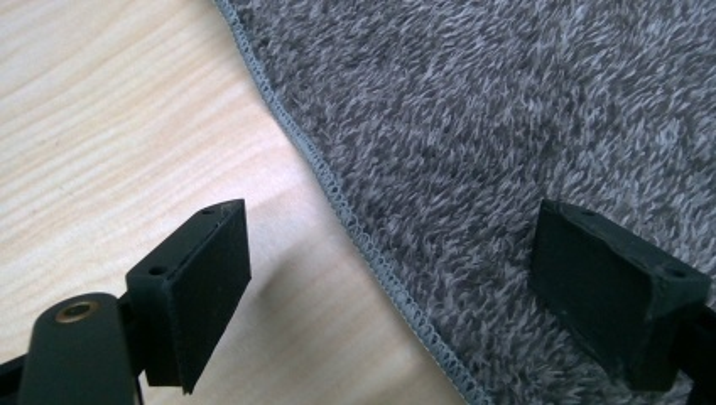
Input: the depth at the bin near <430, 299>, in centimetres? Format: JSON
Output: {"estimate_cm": null}
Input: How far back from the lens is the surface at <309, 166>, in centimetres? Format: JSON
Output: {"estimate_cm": 11.1}
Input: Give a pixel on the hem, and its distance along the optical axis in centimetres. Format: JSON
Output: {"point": [372, 245], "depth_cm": 9.3}
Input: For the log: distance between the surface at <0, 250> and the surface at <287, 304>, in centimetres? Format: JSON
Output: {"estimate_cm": 10.2}
